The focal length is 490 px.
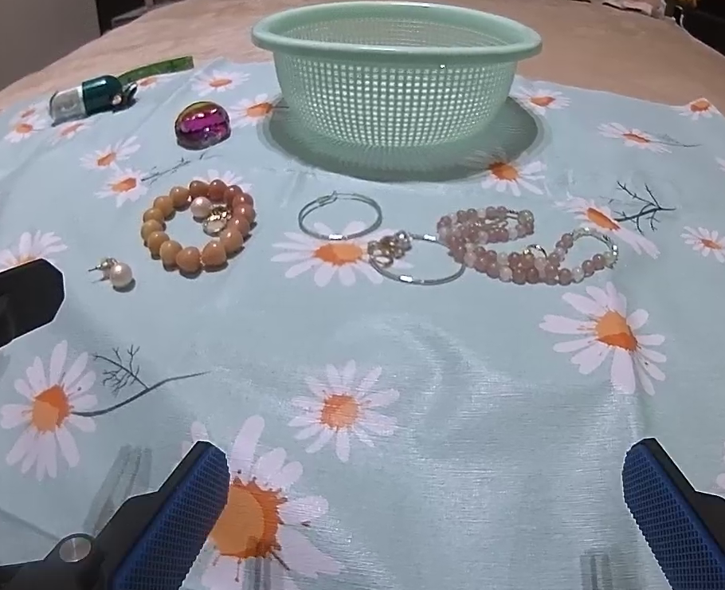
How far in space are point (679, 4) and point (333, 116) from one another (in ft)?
5.23

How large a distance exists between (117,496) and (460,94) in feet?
0.90

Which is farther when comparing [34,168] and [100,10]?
[100,10]

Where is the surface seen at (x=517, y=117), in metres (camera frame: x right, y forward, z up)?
(0.120, 0.359, 0.142)

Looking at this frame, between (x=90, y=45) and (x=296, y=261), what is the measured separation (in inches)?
38.06

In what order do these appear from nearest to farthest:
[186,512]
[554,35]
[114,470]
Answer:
[186,512]
[114,470]
[554,35]

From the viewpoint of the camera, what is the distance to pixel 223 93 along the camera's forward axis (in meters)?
0.41

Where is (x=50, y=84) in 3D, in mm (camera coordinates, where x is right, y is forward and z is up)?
(-499, 604, 328)

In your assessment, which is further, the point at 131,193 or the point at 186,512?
the point at 131,193

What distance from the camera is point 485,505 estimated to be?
0.14 meters

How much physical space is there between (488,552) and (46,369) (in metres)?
0.20

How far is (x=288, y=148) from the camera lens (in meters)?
0.33

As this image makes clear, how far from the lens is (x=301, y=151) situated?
1.054 feet

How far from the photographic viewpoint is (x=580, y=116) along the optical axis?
0.36 m

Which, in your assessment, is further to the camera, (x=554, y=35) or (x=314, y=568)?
(x=554, y=35)

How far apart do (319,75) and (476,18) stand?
0.19m

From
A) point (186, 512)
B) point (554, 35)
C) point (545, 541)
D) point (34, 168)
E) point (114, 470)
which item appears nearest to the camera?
point (186, 512)

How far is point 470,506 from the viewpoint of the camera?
0.459 ft

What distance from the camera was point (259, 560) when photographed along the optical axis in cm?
13.3

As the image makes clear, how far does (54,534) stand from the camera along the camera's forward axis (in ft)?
0.46

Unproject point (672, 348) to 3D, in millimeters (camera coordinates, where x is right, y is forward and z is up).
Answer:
(132, 179, -23)

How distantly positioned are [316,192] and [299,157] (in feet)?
0.15

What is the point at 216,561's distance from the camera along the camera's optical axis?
132 mm
